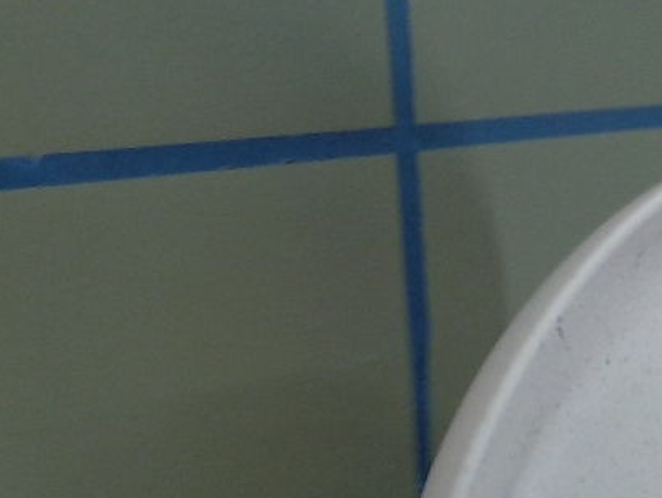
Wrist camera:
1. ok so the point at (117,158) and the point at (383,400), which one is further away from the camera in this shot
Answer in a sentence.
In this photo, of the point at (117,158) and the point at (383,400), the more distant one is the point at (383,400).
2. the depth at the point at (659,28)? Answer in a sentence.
Relative to the camera, the point at (659,28) sits at a depth of 33.1 cm.
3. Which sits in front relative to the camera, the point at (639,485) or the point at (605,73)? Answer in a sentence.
Comparing the point at (639,485) and the point at (605,73), the smaller distance from the camera belongs to the point at (639,485).
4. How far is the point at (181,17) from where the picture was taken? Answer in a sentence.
Seen from the camera, the point at (181,17) lies at a depth of 25.6 cm.
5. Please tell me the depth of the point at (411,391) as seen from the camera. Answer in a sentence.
In this image, the depth of the point at (411,391) is roughly 29.1 cm.
